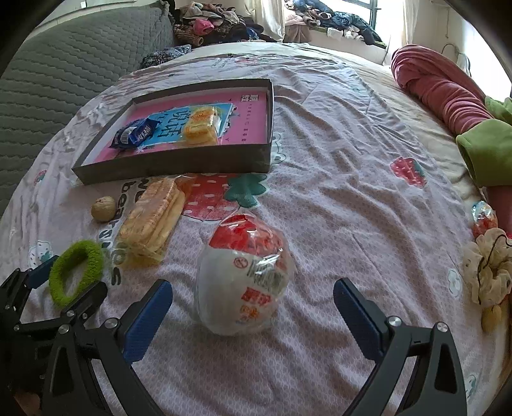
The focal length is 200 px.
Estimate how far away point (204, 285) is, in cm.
8.9
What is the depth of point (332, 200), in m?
0.171
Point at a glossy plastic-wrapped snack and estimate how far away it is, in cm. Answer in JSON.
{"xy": [244, 276], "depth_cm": 8.8}
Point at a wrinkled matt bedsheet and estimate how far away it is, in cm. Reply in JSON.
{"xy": [345, 153], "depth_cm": 20.9}
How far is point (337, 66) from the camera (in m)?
0.467
